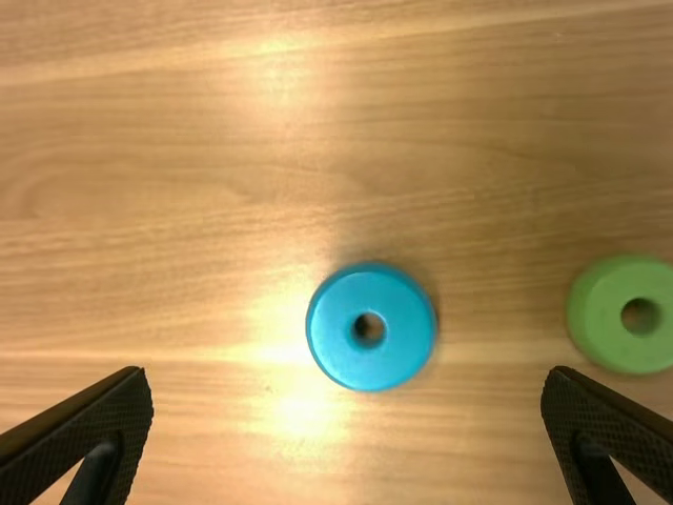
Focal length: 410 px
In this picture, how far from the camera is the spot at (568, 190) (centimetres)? 19.7
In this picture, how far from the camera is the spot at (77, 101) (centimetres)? 22.9
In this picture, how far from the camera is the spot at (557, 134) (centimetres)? 19.7
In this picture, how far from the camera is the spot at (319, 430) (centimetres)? 21.8
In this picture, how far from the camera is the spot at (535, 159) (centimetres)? 19.9
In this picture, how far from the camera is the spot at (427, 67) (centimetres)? 20.3
